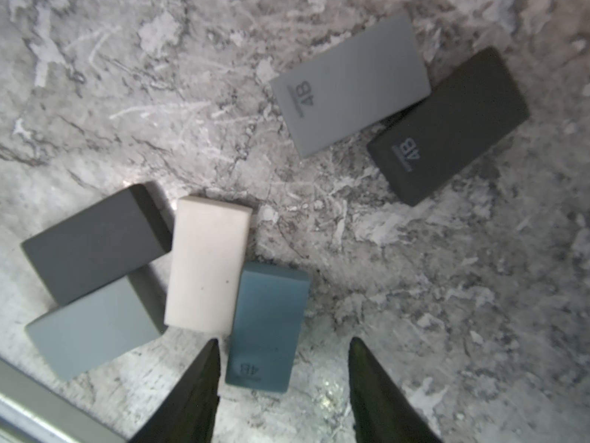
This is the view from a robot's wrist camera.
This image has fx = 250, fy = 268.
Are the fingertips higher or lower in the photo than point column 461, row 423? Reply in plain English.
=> In the photo, the fingertips appear higher than point column 461, row 423.
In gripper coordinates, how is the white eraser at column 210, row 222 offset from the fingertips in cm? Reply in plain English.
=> 2.7 centimeters to the left, 4.6 centimeters up and 1.4 centimeters forward from the fingertips.
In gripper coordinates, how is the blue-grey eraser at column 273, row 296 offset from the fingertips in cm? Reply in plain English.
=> 0.5 centimeters to the left, 2.2 centimeters up and 0.6 centimeters forward from the fingertips.
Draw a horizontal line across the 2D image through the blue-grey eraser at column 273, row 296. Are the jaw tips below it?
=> Yes.
